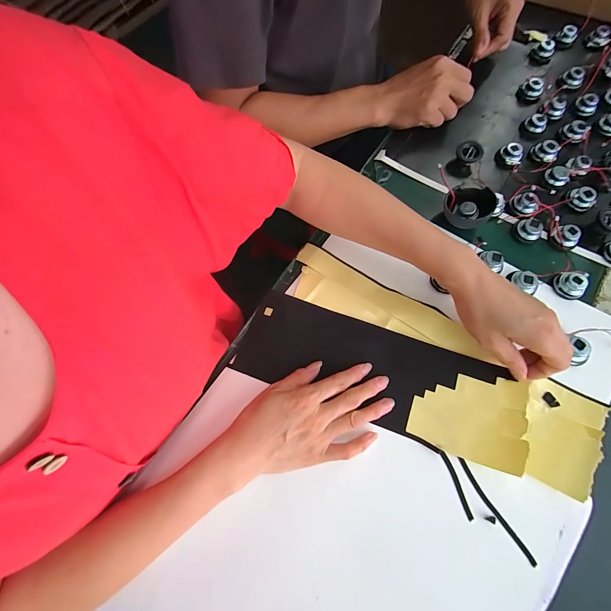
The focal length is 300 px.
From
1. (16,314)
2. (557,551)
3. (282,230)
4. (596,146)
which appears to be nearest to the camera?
(16,314)

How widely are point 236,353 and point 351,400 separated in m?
0.146

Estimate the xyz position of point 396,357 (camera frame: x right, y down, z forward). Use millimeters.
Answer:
(107, 61, 357)

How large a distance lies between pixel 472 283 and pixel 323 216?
0.169 metres

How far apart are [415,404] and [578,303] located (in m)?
0.250

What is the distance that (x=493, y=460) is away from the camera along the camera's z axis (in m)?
0.305

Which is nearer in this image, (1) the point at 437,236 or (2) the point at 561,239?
(1) the point at 437,236

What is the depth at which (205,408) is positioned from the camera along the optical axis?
0.342 metres

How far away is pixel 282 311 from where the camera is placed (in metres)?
0.383

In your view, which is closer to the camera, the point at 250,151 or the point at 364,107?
the point at 250,151

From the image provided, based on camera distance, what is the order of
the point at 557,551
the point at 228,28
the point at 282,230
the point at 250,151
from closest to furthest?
the point at 250,151
the point at 557,551
the point at 228,28
the point at 282,230

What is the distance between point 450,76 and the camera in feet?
1.408

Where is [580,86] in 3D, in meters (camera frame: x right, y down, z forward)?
(0.461, -0.368, 0.511)

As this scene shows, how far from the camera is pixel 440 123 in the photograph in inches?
18.31

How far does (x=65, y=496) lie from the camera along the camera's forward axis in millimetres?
198

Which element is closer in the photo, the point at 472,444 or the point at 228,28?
the point at 472,444

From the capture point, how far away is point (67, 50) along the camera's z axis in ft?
0.488

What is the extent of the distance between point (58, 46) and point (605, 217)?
0.578 meters

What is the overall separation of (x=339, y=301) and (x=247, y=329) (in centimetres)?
11.9

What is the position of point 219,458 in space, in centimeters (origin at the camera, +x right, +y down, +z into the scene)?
(-8.0, 14.2, 28.4)

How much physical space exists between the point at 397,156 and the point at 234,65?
0.254m

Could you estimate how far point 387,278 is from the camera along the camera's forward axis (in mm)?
394

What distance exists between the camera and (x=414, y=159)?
1.526ft
